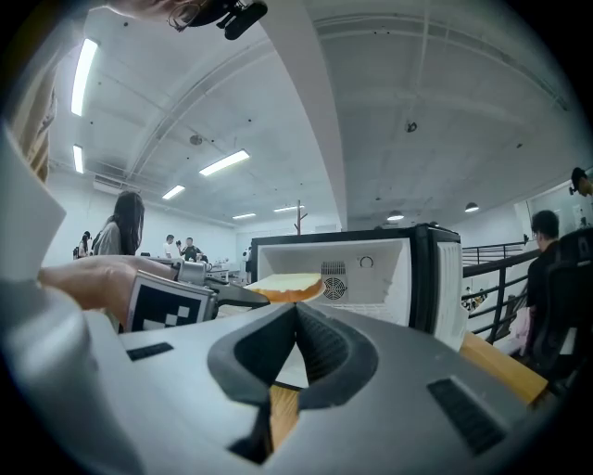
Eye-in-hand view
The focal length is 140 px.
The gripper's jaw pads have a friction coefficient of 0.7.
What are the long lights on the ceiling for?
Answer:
They are used to light up the room.
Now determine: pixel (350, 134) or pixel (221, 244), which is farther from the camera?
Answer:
Pixel (221, 244) is deeper.
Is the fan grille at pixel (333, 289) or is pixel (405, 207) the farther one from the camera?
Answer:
Pixel (405, 207) is further away.
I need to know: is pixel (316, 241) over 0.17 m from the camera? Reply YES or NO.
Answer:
YES
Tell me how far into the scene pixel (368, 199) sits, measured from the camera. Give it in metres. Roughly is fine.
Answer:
4.5 m or so.
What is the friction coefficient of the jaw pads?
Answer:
The friction coefficient of the jaw pads is 0.7.
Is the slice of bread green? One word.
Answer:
No
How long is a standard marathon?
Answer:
A standard marathon is about 42.2 kilometres long.
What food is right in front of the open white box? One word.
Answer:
Bread
